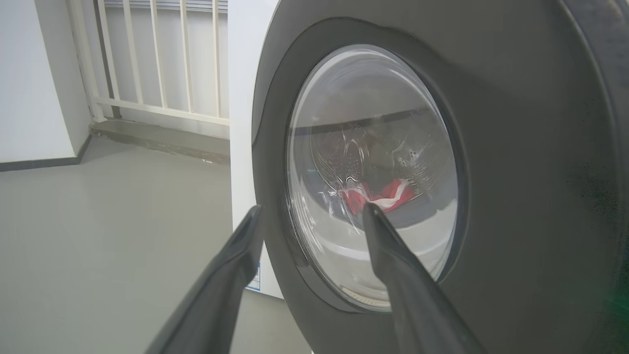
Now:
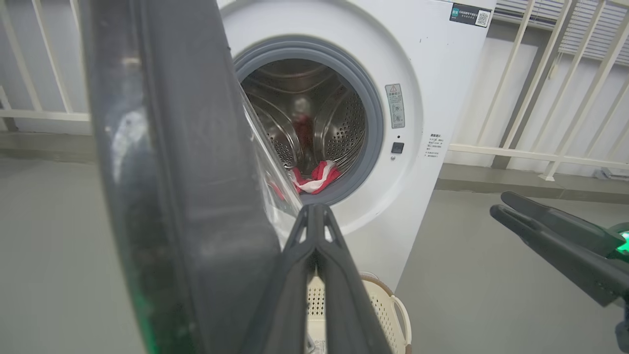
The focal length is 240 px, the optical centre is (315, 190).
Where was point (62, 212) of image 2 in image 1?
[145, 192]
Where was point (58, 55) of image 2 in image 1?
[163, 57]
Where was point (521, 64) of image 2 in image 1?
out of view
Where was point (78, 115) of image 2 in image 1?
[171, 110]
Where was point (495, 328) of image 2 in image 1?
out of view
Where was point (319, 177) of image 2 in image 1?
[392, 195]
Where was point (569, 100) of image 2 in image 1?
out of view
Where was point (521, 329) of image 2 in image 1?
out of view
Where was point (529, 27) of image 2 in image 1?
out of view
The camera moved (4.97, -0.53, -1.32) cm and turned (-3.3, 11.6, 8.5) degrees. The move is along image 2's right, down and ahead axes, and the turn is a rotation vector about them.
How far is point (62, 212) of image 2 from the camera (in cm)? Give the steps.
In image 1: (145, 192)
Lens distortion: too large to triangulate
Estimated depth: about 95.8 cm
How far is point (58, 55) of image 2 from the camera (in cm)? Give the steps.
In image 1: (163, 57)
Lens distortion: too large to triangulate
Estimated depth: about 113.5 cm
